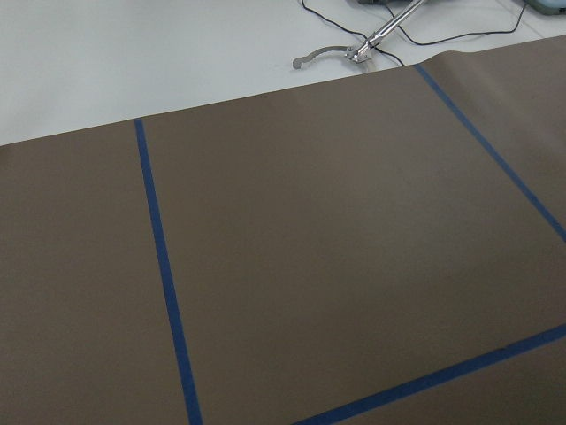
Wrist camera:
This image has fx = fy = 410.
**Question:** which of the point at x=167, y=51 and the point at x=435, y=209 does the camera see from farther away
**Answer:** the point at x=167, y=51

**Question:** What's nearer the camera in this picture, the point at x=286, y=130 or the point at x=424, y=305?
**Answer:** the point at x=424, y=305

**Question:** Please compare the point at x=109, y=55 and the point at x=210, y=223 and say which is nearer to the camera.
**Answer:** the point at x=210, y=223

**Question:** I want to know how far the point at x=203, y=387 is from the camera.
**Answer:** 13 inches

